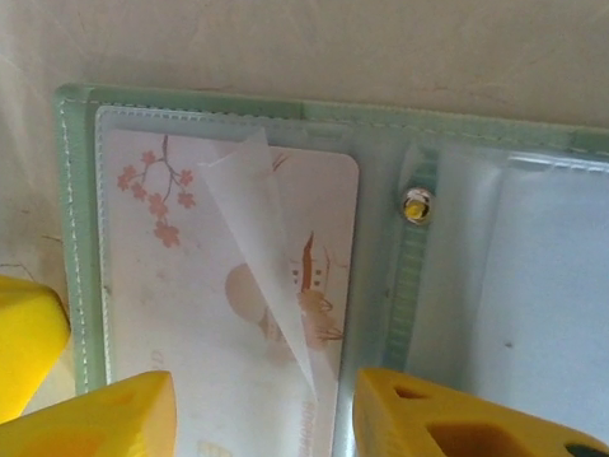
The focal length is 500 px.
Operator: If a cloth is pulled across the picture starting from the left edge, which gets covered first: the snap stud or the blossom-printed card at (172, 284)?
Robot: the blossom-printed card
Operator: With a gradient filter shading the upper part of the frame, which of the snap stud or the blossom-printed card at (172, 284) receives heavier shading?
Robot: the snap stud
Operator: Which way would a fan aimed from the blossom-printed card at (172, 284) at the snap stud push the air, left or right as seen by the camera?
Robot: right
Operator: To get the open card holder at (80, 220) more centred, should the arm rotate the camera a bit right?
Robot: no
